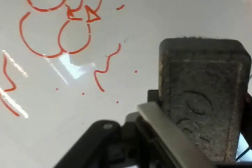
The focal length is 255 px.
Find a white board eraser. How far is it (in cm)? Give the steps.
Position in the image: (206, 79)
Endpoints: (158, 87), (244, 104)
Size in the image = √((244 - 158)² + (104 - 87)²) = 88 px
Real size ≈ 4.9 cm
Distance from the camera = focal length · real size / size in the image = 255 · 4.9 / 88 = 14.2 cm
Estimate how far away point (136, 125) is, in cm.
12.2
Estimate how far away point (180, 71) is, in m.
0.14
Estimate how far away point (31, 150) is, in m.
0.35
